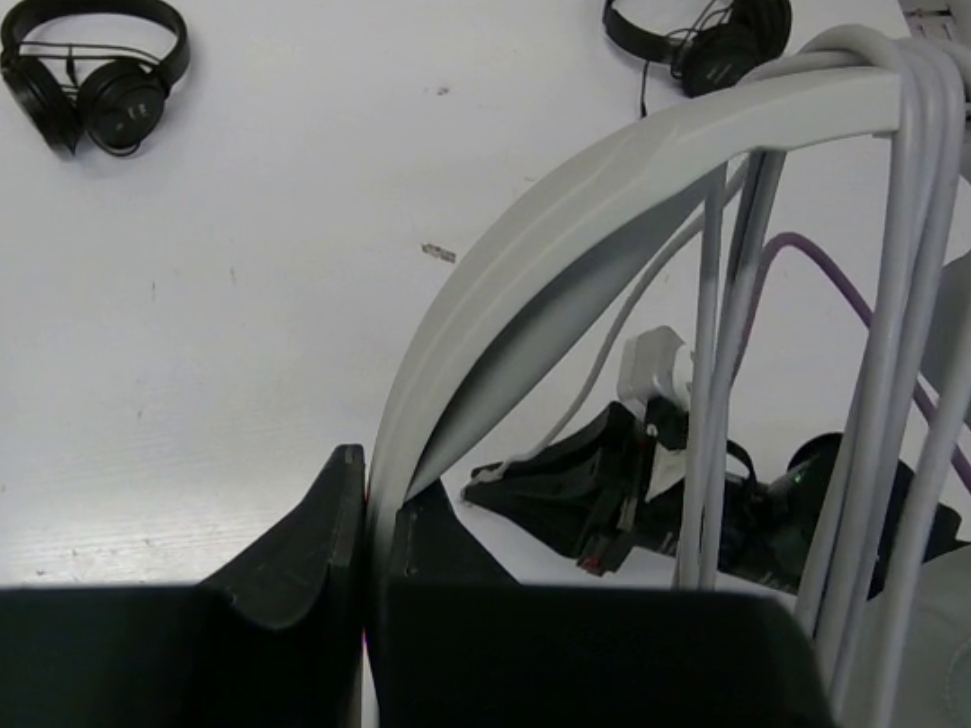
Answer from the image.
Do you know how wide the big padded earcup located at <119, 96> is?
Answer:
6.7 centimeters
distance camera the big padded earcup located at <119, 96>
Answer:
55.5 centimeters
